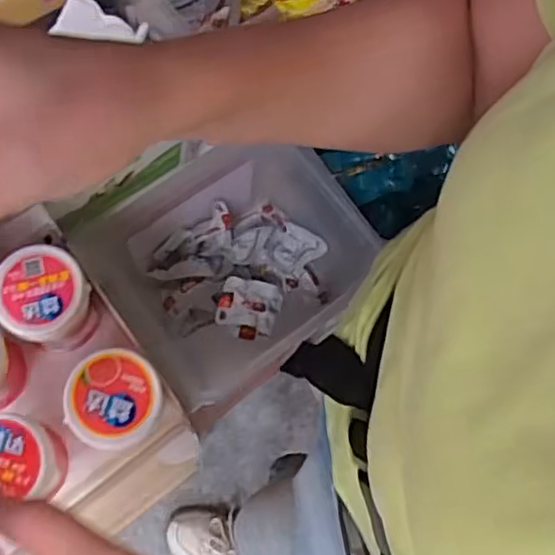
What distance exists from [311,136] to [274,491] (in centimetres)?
52.0

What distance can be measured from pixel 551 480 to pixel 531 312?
54 millimetres

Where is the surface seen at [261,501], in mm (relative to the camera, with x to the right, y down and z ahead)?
(-23, 245, 750)

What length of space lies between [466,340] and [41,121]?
0.165 m

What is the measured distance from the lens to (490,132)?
0.265 metres

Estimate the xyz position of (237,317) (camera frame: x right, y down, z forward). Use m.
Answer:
(-0.039, 0.033, 0.584)

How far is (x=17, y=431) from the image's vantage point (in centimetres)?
35.0

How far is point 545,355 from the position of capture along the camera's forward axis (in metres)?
0.222

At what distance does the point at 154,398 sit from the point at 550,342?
0.708 feet

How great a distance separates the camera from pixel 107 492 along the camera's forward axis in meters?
0.422

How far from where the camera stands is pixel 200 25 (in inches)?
19.55

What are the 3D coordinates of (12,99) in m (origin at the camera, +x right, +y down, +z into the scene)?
(-0.086, -0.057, 0.198)

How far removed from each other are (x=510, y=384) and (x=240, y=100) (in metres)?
0.141

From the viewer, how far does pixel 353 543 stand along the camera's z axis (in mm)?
433

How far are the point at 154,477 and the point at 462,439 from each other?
260 mm

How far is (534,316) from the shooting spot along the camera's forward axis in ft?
0.749

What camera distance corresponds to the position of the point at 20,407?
42.9 centimetres

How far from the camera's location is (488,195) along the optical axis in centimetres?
25.2
